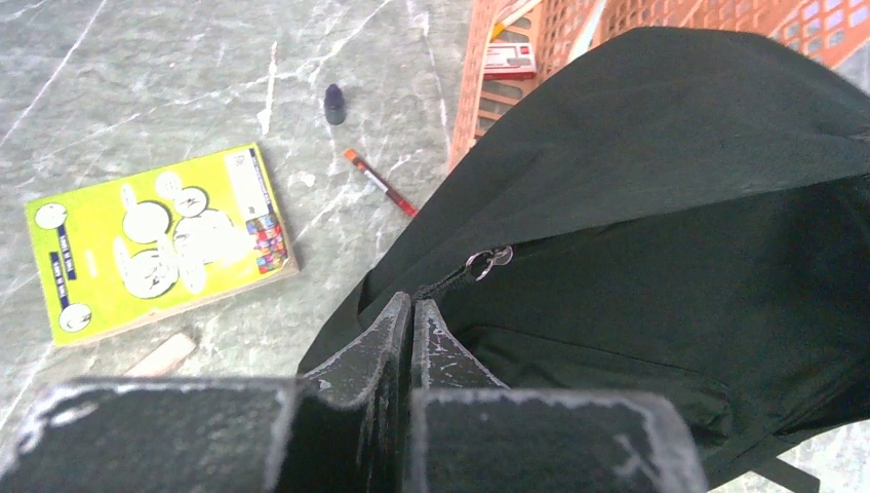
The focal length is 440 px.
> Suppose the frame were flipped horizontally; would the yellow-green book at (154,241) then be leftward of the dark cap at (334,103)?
no
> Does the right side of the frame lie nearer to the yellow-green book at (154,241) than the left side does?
no
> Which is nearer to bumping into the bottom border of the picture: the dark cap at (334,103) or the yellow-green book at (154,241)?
the yellow-green book
